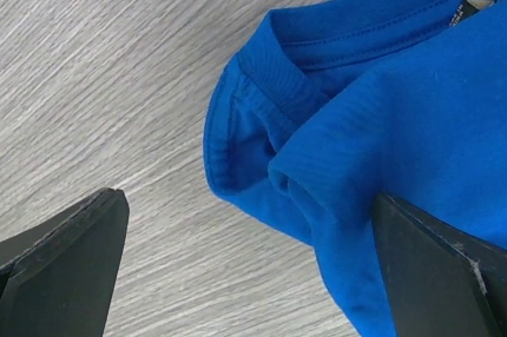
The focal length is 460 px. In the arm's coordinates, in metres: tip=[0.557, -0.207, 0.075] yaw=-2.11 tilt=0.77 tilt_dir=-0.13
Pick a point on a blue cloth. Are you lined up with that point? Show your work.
Blue cloth: at (492, 120)
Going straight down, the gripper lands at: (271, 182)
Gap right in the image ≈ 0.070 m
Gap up in the image ≈ 0.029 m
Image right, in the arm's axes = (cos(yaw), sin(yaw)) = (cos(-2.11), sin(-2.11)) = (-0.513, -0.858)
Image up, in the arm's axes = (-sin(yaw), cos(yaw)) = (0.858, -0.513)
Move = gap right · image right + gap up · image up = 0.070 · (-0.513, -0.858) + 0.029 · (0.858, -0.513) = (-0.011, -0.075) m
Target = tip + move = (0.557, -0.207) + (-0.011, -0.075) = (0.546, -0.282) m
Distance to move = √((-0.011)² + (-0.075)²) = 0.076 m
Lined up (within 0.02 m)? 0.076 ≥ 0.02, so no
